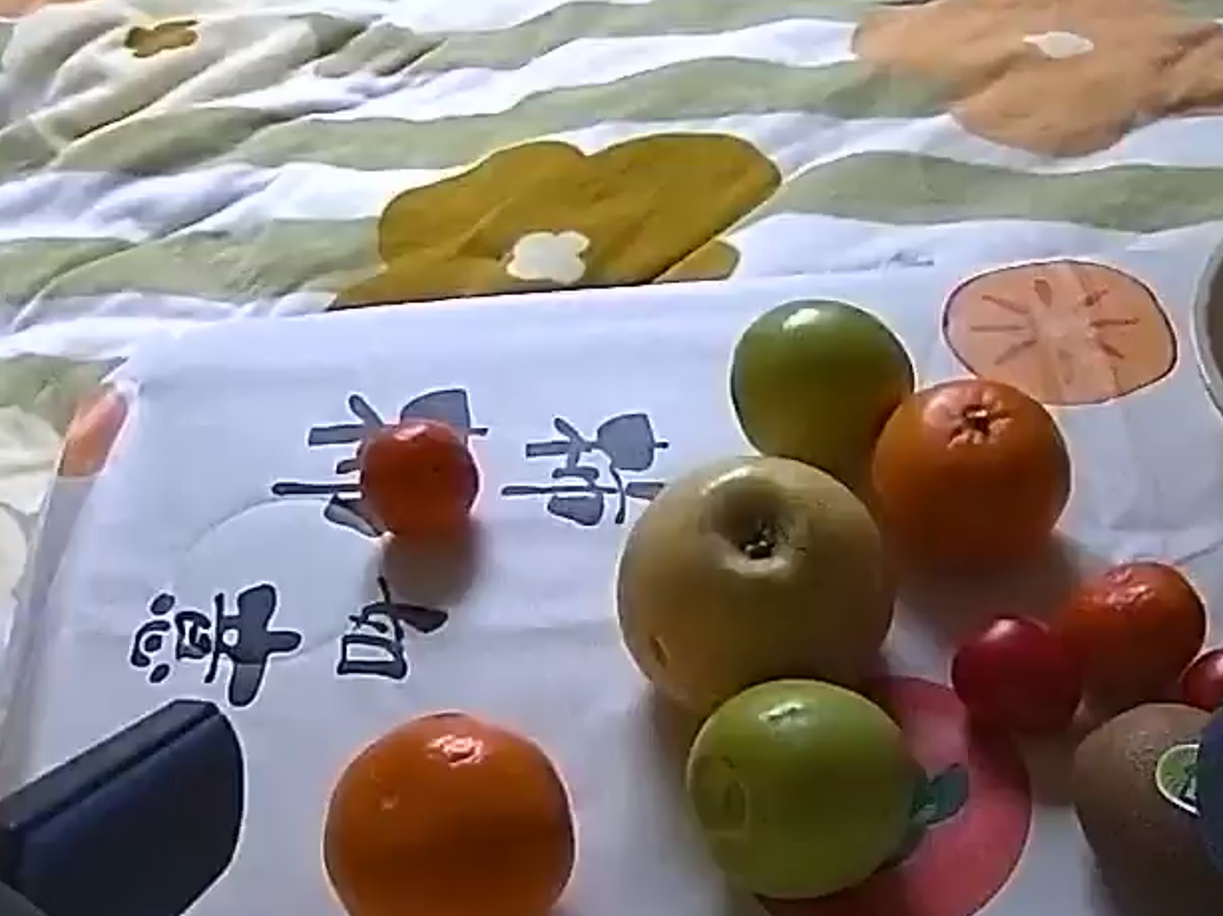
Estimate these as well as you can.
> Does the green apple at (803, 779) measure wider than 0.1 m across?
no
> Range to the small orange at (449, 833) in m? Tell me briefly.
Looks like 0.330 m.
